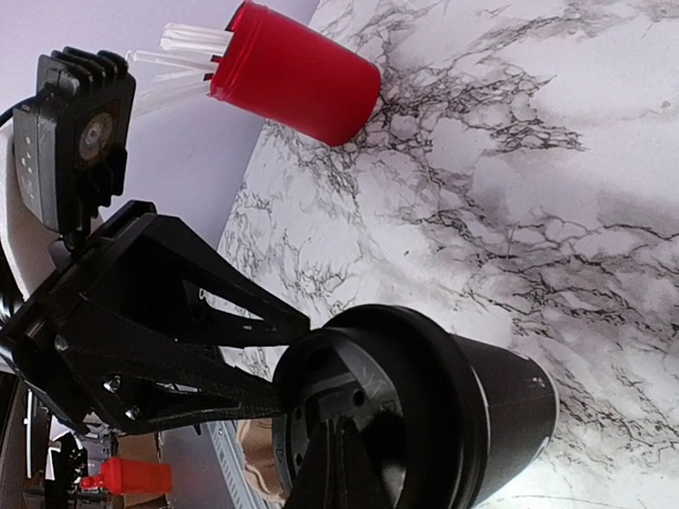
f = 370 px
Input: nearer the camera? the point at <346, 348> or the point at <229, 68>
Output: the point at <346, 348>
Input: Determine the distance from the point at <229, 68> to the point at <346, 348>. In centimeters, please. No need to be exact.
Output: 27 centimeters
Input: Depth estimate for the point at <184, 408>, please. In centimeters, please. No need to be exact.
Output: 13 centimeters
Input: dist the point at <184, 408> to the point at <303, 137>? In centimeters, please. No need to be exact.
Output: 40 centimeters
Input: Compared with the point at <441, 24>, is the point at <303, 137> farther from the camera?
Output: yes
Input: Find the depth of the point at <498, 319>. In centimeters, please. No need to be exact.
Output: 19 centimeters
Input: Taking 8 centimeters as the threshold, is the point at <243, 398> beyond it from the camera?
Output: yes
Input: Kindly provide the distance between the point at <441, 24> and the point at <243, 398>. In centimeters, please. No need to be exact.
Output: 34 centimeters
